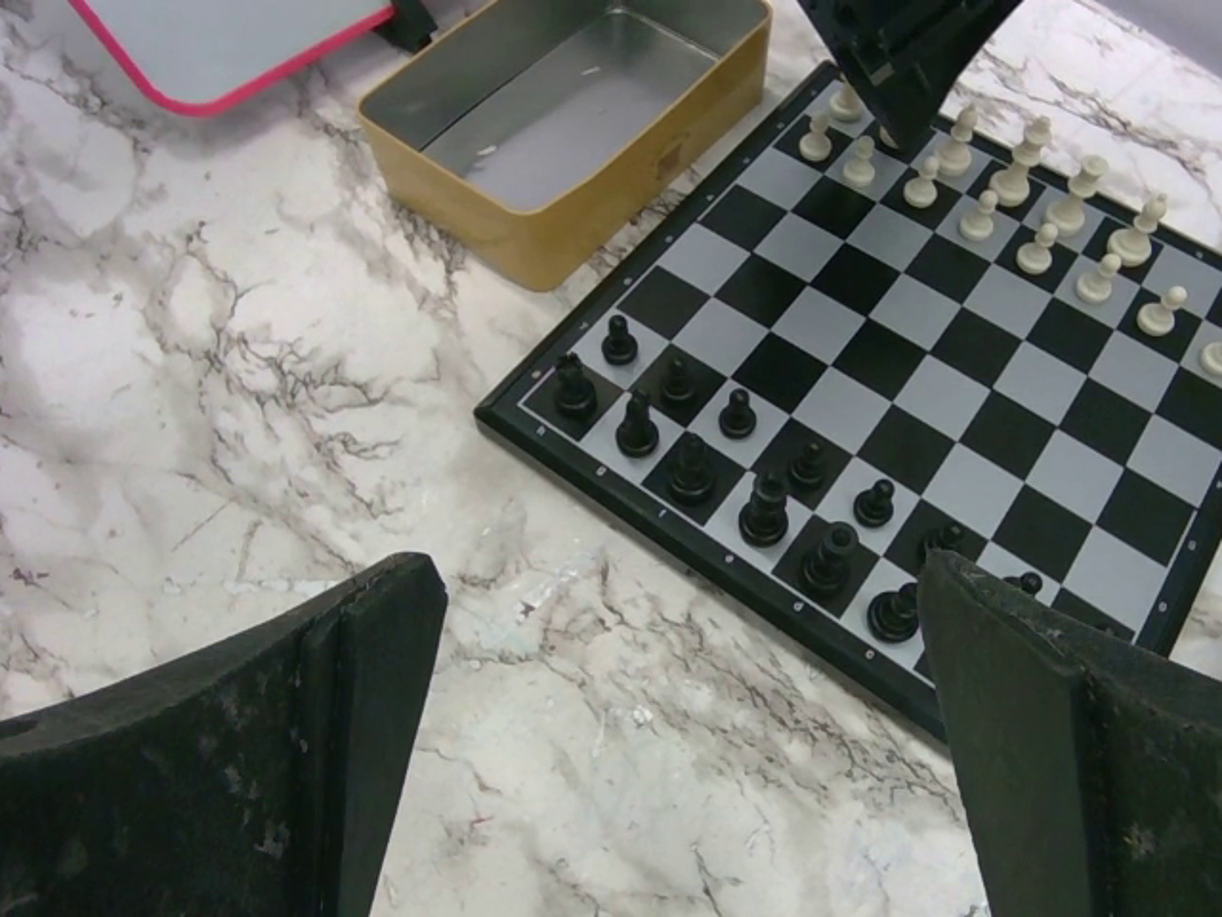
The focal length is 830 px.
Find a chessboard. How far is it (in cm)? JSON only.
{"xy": [844, 390], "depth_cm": 35.9}
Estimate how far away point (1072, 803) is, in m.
0.087
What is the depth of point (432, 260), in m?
0.406
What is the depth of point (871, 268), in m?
0.390
